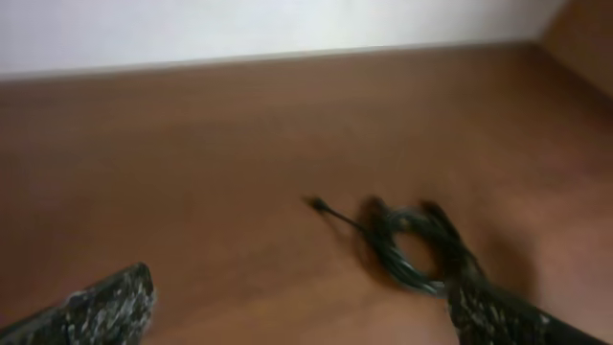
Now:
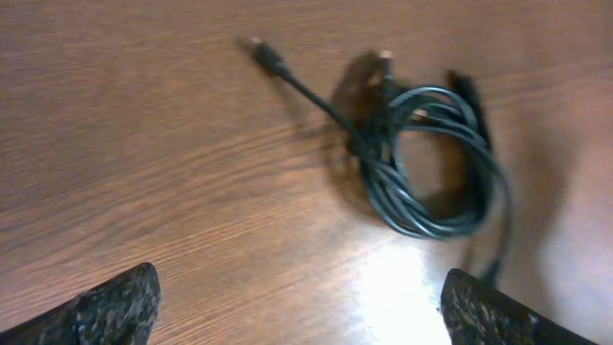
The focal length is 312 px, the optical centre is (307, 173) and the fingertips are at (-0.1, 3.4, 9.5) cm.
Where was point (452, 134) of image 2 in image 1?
[428, 233]
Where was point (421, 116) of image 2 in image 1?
[408, 225]
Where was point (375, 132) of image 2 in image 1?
[382, 236]
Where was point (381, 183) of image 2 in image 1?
[391, 261]
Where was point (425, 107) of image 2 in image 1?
[408, 219]
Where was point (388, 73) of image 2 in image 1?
[383, 204]
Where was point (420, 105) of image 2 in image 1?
[404, 218]
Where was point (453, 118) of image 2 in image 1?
[427, 223]
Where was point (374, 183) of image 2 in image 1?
[387, 262]
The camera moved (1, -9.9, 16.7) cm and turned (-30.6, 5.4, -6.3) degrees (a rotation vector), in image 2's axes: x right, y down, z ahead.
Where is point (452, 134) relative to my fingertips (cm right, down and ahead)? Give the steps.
In image 1: (428, 233)
Lens distortion: small
Without the rotation = (428, 233) rotated by (30.6, -5.4, 6.3) degrees = (400, 74)
Shift in y = 74 - 134 = -60 px
Pixels from centre = 74 - 173 = -99 px
Depth = (focal length * move down - pixels from centre * move ahead) / shift = (312 * (-9.9) - (-99) * 16.7) / (-60) = (-3088.8 - (-1653.3)) / (-60) = -1435.5 / (-60) = 23.9 cm
Right of the camera = (x - centre x) * depth / focal length = (452 - 307) * 23.9 / 312 = 11.1 cm
Down from the camera = (y - centre y) * depth / focal length = (134 - 173) * 23.9 / 312 = -3.0 cm
Offset = (right, down, depth) - fingertips = (11.1, -3.0, 23.9) - (-0.1, 3.4, 9.5) = (11.2, -6.4, 14.4) cm
Between the fingers? no
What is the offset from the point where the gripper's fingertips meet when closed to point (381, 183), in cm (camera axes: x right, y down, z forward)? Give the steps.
In image 1: (391, 261)
Lens distortion: small
Without the rotation = (391, 261) rotated by (30.6, -5.4, 6.3) degrees = (358, 97)
Shift in y = 97 - 183 = -86 px
Pixels from centre = 97 - 173 = -76 px
Depth = (focal length * move down - pixels from centre * move ahead) / shift = (312 * (-9.9) - (-76) * 16.7) / (-86) = (-3088.8 - (-1269.2)) / (-86) = -1819.6 / (-86) = 21.2 cm
Right of the camera = (x - centre x) * depth / focal length = (381 - 307) * 21.2 / 312 = 5.0 cm
Down from the camera = (y - centre y) * depth / focal length = (183 - 173) * 21.2 / 312 = 0.7 cm
Offset = (right, down, depth) - fingertips = (5.0, 0.7, 21.2) - (-0.1, 3.4, 9.5) = (5.1, -2.7, 11.7) cm
Between the fingers? no
